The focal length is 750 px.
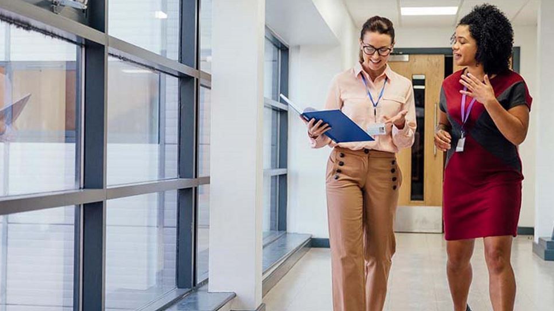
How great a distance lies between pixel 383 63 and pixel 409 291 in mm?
2323

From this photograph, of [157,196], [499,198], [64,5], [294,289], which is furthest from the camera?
[294,289]

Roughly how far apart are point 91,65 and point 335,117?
0.97 m

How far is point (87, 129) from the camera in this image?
2.82 metres

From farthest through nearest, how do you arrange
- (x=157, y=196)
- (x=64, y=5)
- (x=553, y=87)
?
1. (x=553, y=87)
2. (x=157, y=196)
3. (x=64, y=5)

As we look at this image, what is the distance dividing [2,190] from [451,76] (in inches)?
80.1

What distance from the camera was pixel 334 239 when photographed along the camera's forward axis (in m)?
3.25

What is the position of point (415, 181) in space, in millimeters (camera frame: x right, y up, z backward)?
(1867, -345, -10102)

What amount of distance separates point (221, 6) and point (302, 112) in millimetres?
1087

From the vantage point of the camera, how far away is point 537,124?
7.51 meters

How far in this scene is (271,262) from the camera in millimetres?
5524

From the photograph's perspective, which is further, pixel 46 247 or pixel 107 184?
pixel 107 184

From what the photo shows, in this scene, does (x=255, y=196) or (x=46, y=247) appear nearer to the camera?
(x=46, y=247)

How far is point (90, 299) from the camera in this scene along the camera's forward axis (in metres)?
2.85

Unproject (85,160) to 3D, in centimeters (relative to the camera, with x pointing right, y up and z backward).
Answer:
(-72, -2, -283)

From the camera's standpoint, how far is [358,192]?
10.5 ft

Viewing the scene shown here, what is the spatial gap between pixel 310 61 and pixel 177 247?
427 cm

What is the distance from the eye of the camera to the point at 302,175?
315 inches

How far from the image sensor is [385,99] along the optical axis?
324 centimetres

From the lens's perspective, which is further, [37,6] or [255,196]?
[255,196]

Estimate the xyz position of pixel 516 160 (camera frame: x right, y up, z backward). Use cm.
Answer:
(100, -2, -313)

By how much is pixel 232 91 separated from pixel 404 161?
649 cm

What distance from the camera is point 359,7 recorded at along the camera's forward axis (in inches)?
335
